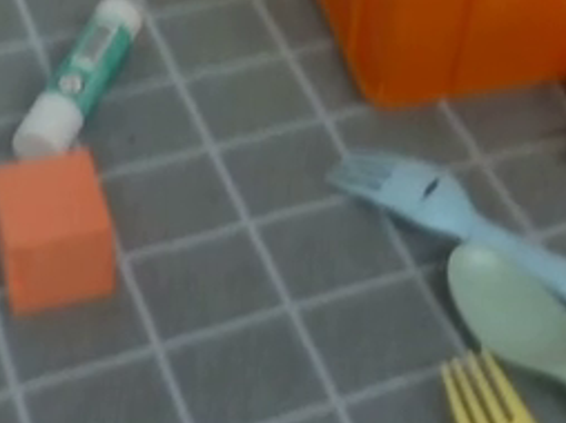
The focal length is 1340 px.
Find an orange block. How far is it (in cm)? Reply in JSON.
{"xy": [50, 208], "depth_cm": 46.4}
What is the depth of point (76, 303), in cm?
48.1
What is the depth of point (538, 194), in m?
0.529
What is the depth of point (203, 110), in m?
0.554
